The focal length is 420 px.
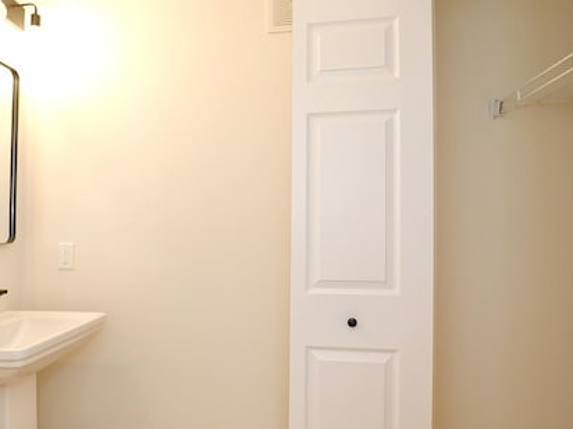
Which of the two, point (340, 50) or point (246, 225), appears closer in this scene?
point (340, 50)

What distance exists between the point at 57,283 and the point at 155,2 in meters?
1.47

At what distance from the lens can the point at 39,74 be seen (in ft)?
6.70

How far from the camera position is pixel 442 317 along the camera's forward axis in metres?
1.96

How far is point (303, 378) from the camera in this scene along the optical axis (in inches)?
61.6

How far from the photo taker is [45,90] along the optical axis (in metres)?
2.03

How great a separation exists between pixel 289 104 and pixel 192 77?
0.49 m

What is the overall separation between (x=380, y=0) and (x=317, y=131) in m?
0.52

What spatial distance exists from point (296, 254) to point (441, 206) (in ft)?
2.54

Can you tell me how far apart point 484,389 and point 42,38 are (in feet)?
8.85

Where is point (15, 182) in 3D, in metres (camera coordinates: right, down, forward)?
(-1.29, -0.15, 1.88)

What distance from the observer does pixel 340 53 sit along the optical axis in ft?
5.42

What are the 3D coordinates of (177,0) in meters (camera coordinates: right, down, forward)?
(-0.54, -1.03, 2.04)

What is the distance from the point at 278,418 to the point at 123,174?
138cm

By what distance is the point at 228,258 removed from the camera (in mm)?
1961

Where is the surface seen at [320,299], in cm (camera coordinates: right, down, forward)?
(12, 32, 158)

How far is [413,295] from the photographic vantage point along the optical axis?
156 centimetres

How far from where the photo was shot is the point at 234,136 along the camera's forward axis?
199cm

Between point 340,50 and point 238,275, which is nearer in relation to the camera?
point 340,50

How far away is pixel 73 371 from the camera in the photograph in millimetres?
1926

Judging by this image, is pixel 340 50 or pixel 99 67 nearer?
pixel 340 50
